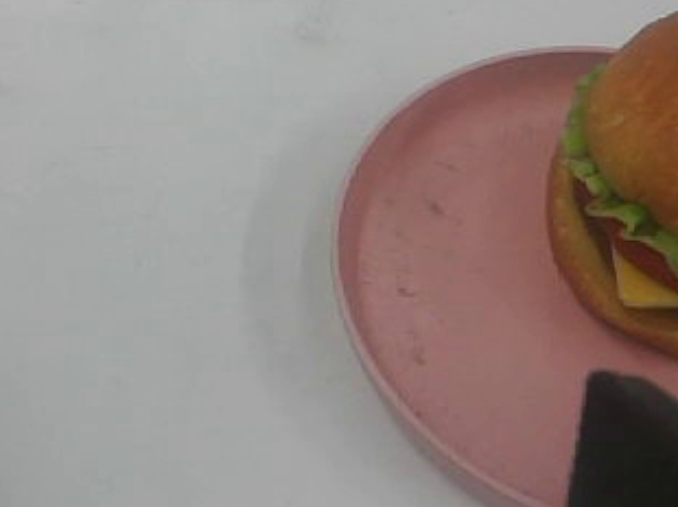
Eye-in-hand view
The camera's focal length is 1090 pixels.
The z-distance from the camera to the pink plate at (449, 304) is 41 cm.
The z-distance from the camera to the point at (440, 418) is 39 cm.
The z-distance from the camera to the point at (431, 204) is 44 cm.
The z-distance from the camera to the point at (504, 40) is 50 cm.
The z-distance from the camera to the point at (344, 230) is 41 cm.
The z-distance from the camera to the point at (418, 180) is 44 cm.
